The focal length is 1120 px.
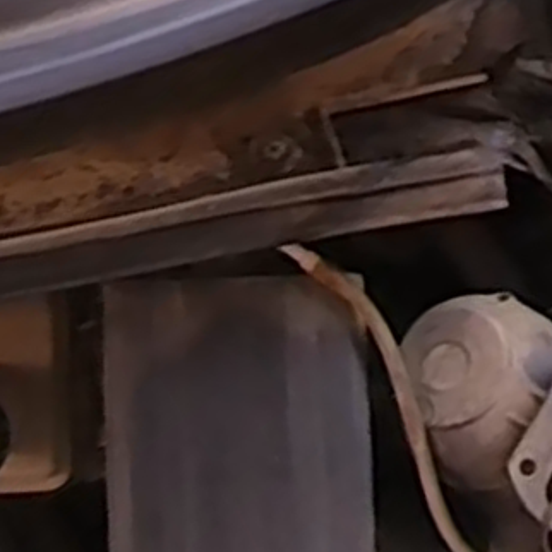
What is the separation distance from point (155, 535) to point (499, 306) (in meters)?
0.15

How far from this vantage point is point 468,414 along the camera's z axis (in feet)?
1.32

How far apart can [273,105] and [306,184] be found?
45 mm

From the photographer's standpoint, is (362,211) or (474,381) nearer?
(362,211)

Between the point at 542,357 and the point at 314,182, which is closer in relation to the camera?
the point at 314,182

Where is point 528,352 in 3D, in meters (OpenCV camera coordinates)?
(0.090, 0.027, 0.405)

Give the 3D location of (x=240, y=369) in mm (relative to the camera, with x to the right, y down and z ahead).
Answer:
(-13, 34, 403)

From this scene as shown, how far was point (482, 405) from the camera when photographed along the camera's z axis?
1.321 feet

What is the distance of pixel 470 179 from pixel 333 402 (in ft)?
0.34

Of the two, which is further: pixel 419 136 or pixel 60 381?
pixel 60 381

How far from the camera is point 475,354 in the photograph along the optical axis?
0.41m

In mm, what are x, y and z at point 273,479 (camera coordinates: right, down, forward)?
(-1, 73, 402)

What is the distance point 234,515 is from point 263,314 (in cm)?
7.3

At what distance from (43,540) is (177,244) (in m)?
0.18

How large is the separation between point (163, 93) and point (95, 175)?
33 millimetres

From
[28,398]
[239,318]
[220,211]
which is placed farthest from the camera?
[28,398]

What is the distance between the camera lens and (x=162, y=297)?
401mm

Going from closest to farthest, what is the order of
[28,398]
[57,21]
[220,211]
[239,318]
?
[220,211], [57,21], [239,318], [28,398]

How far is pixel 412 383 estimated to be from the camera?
40.8 cm

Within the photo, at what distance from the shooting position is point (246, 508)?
401mm

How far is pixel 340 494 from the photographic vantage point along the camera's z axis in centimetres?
40.6

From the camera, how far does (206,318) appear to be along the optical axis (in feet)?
1.32

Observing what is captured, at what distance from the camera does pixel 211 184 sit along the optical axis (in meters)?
0.35
